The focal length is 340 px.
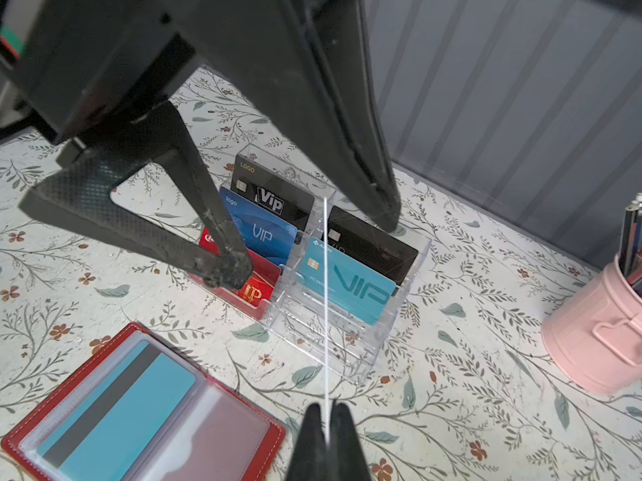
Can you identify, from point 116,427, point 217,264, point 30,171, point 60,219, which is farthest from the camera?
point 30,171

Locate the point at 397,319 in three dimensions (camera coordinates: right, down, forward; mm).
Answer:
(82, 80, 368)

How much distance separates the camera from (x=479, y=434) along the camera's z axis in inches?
12.09

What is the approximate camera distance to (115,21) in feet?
0.198

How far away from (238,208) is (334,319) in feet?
0.460

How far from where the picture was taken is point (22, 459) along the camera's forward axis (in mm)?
225

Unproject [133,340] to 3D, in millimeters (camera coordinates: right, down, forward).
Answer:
(-152, 76, 284)

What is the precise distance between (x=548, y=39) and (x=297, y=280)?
0.417m

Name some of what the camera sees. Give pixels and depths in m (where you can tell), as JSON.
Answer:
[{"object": "clear rack", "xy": [334, 353]}, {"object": "teal card", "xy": [351, 282], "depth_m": 0.313}]

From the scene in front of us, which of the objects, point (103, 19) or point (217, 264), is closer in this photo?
point (103, 19)

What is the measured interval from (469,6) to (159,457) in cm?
55.6

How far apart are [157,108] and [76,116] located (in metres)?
0.065

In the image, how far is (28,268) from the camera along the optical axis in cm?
31.6

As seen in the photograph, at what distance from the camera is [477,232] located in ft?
1.622

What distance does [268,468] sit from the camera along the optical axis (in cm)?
25.2

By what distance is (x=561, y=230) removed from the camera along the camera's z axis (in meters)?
0.532

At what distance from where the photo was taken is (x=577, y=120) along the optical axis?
17.43 inches

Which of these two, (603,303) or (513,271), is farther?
(513,271)
